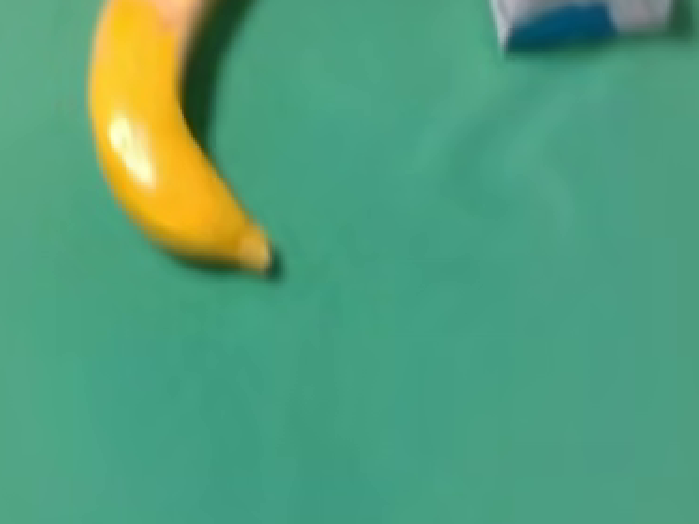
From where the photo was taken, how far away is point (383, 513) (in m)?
0.348

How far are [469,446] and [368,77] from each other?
140 mm

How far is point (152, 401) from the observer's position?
0.356 metres

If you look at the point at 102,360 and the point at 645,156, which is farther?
the point at 645,156

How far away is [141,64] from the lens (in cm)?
37.1

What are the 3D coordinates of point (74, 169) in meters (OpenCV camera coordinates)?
(-0.094, -0.032, 0.388)

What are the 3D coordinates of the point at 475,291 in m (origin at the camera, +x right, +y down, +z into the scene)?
(0.042, 0.010, 0.383)

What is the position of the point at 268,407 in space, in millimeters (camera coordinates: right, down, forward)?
(-25, 46, 359)

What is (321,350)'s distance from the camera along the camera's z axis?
369 millimetres

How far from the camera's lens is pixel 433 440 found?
36.0 centimetres

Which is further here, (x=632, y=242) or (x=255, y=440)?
(x=632, y=242)

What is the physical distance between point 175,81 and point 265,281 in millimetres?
72

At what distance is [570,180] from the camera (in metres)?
0.405

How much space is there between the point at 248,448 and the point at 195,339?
0.132 ft

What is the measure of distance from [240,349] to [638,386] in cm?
12.9

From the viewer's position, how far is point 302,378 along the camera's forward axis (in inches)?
14.34

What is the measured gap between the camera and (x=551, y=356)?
376mm

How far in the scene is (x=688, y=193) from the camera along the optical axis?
1.336ft

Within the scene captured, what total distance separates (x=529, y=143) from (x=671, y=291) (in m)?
0.071

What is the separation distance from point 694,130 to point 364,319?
0.140m
